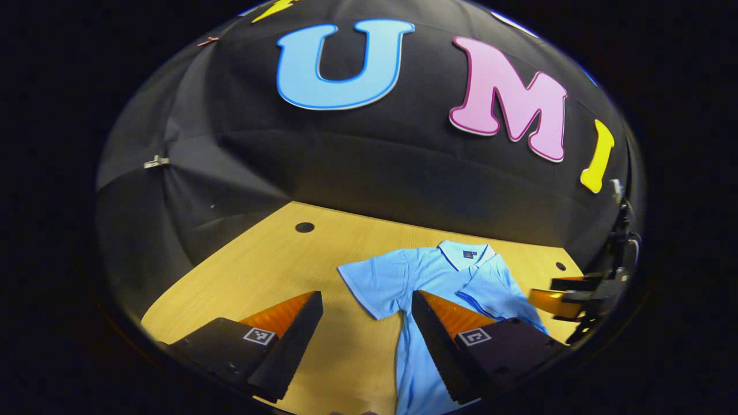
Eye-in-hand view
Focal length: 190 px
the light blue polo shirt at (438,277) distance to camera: 354 millimetres
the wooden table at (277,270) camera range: 321 millimetres
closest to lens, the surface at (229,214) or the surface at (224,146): the surface at (224,146)
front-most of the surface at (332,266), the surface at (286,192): the surface at (332,266)
